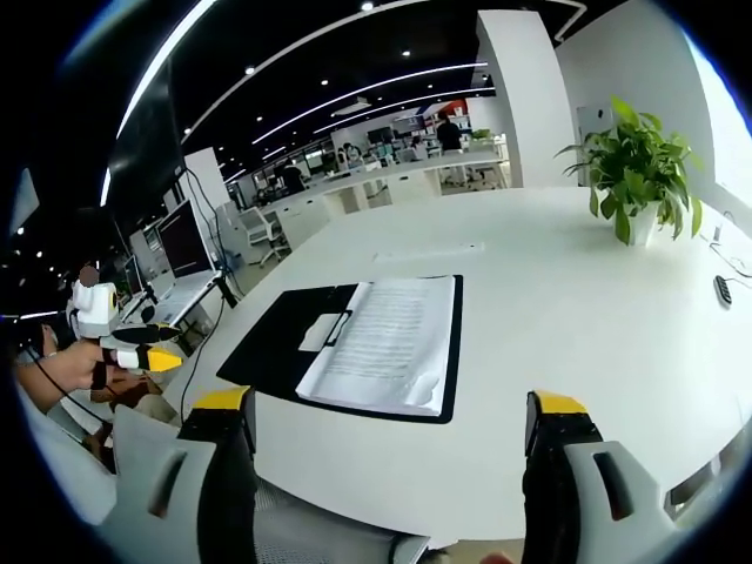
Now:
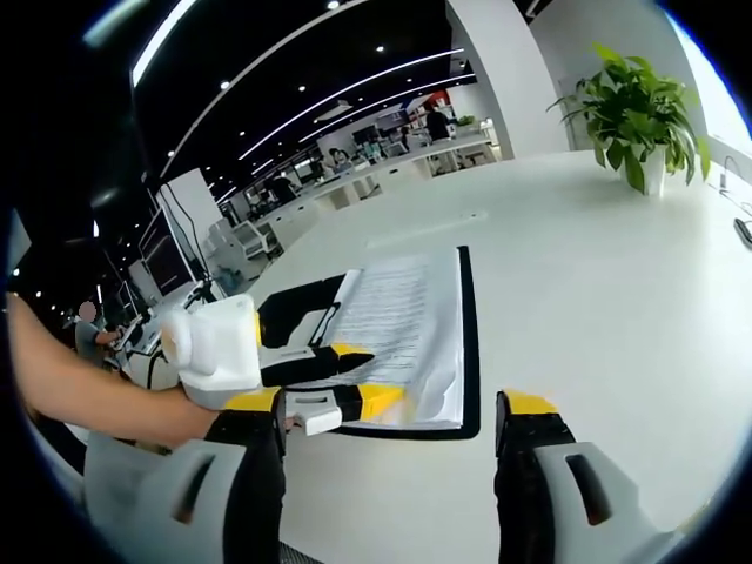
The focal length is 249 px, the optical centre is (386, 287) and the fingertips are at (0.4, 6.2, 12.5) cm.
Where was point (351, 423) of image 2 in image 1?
[354, 405]
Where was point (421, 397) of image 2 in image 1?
[411, 391]
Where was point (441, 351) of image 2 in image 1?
[431, 359]
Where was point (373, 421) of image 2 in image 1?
[371, 405]
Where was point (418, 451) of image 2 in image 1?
[404, 430]
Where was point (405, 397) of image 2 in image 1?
[399, 390]
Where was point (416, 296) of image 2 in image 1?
[416, 314]
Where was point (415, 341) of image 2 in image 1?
[411, 350]
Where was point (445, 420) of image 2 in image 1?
[428, 409]
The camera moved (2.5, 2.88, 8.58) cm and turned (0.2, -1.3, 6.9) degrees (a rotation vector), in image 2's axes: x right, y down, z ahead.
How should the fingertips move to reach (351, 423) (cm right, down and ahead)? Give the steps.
In image 1: (354, 405)
Lens distortion: too large to triangulate
Estimated depth ~ 21.4 cm
Right of the camera ~ -3.3 cm
Down from the camera ~ 13.2 cm
From the fingertips = (right, down, depth) - fingertips = (-3.3, 13.2, 21.4) - (0.4, 6.2, 12.5) = (-3.7, 7.0, 8.9) cm
Would closing now pinch that exact spot? no
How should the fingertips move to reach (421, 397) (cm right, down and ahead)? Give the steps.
In image 1: (411, 391)
Lens distortion: too large to triangulate
Estimated depth ~ 20.0 cm
Right of the camera ~ 3.1 cm
Down from the camera ~ 9.6 cm
From the fingertips = (right, down, depth) - fingertips = (3.1, 9.6, 20.0) - (0.4, 6.2, 12.5) = (2.7, 3.4, 7.5) cm
Would closing now pinch that exact spot? no
